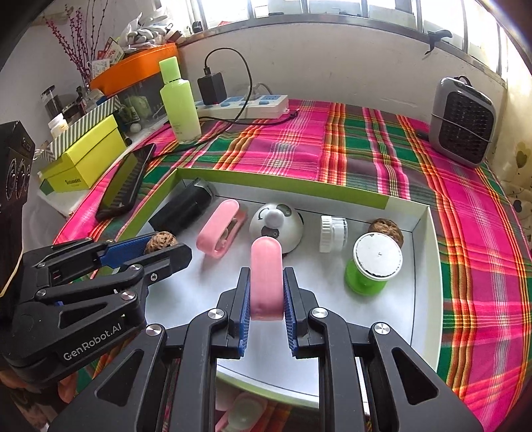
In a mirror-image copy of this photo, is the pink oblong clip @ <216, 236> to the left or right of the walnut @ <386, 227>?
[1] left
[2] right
[2] right
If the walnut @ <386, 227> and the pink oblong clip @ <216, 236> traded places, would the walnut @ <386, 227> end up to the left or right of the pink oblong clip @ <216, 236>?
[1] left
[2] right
[1] left
